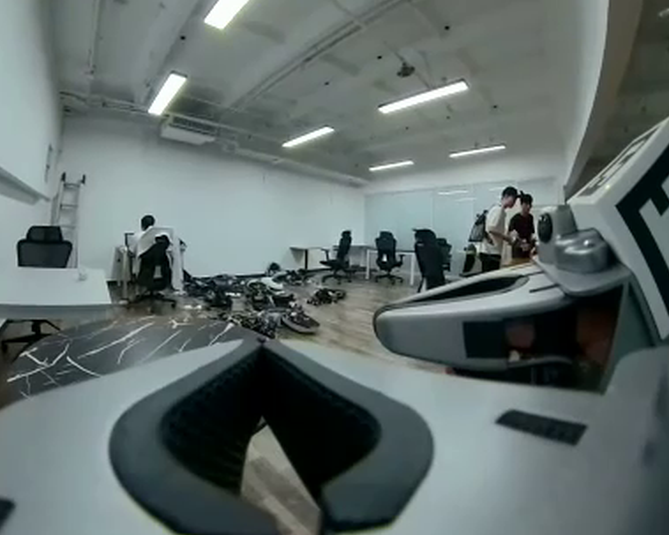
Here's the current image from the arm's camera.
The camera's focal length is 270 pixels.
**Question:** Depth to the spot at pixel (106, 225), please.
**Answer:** 3.33 meters.

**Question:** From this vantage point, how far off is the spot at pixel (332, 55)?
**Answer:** 3.13 meters.

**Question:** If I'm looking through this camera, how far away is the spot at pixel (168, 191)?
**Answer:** 4.10 meters.

